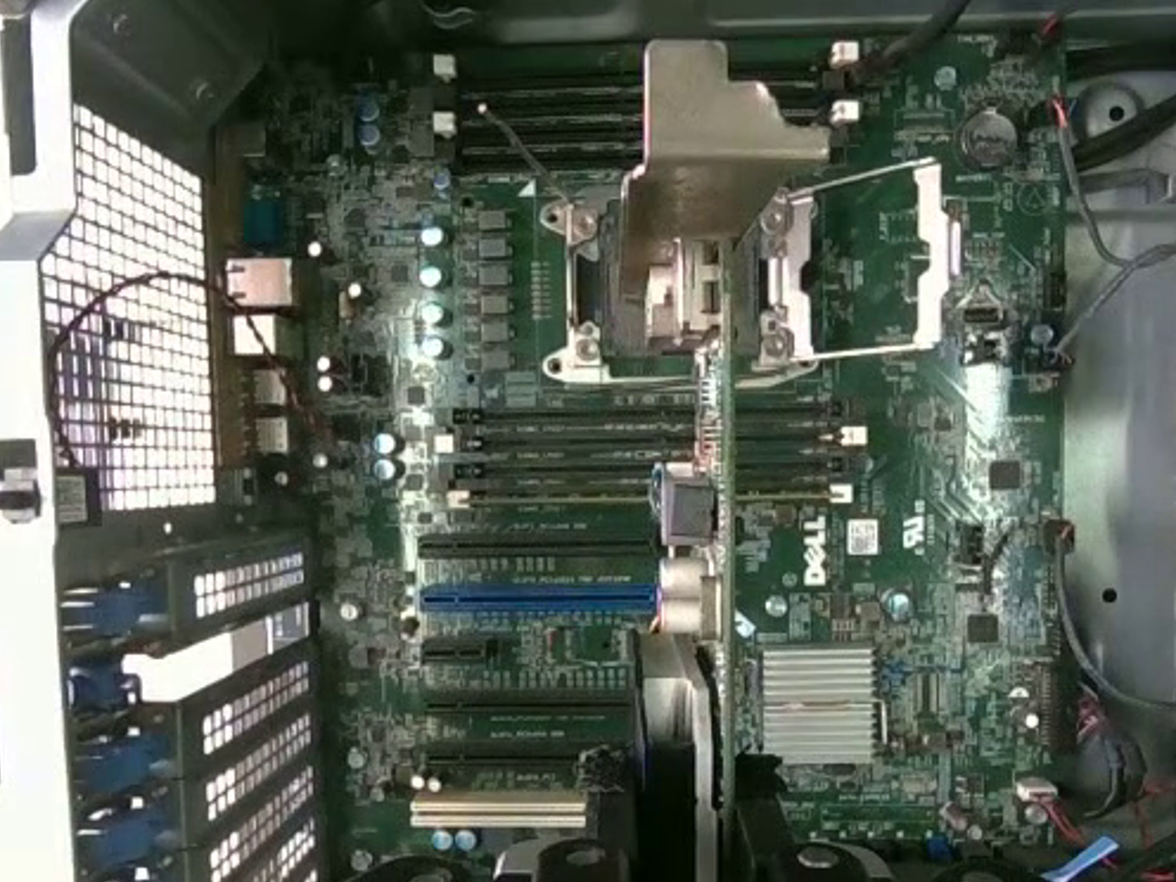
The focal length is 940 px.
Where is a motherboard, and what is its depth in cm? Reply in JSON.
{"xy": [769, 446], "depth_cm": 35.0}
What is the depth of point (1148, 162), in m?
0.354
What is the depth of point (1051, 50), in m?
0.339
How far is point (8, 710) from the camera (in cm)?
21.5
